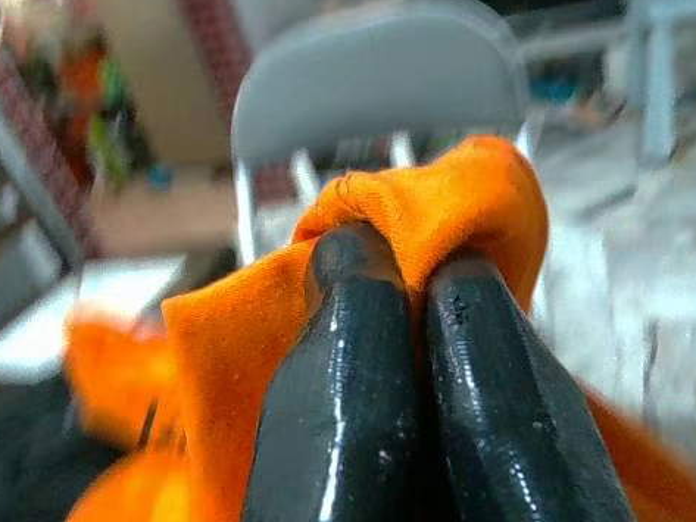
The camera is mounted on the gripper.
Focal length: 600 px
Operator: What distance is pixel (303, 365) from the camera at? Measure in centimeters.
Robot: about 6.5 cm
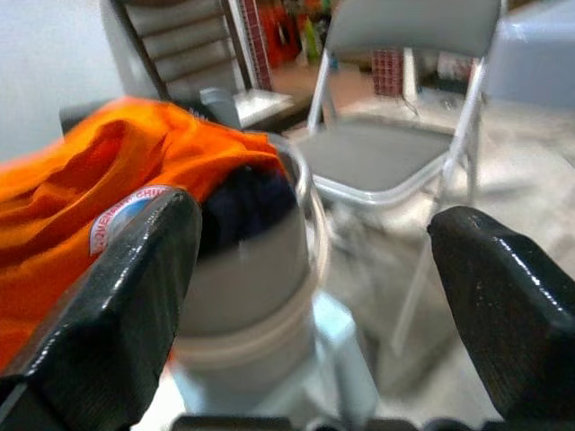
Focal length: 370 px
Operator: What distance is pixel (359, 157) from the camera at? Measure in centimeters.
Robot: about 85.7 cm
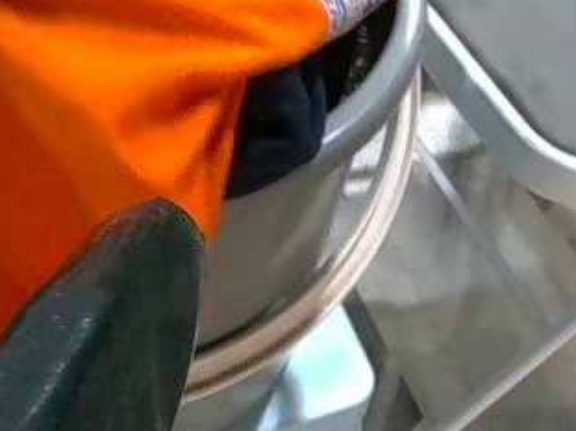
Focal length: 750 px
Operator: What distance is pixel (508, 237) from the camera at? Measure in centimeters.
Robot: about 104.2 cm
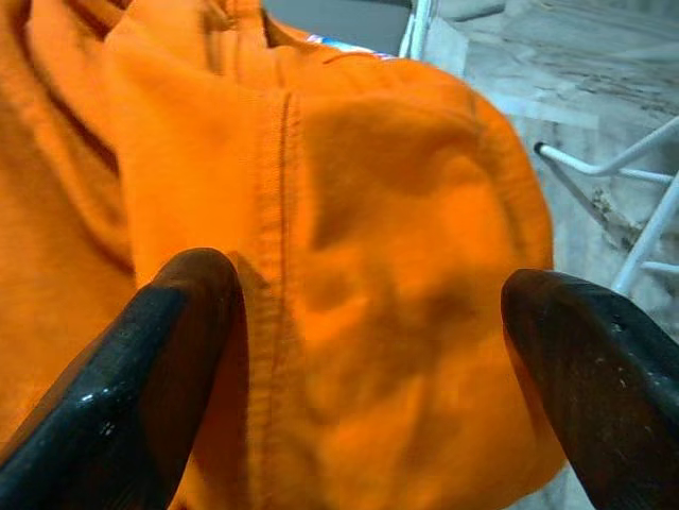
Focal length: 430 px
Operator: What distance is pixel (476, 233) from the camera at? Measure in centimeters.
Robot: about 11.0 cm
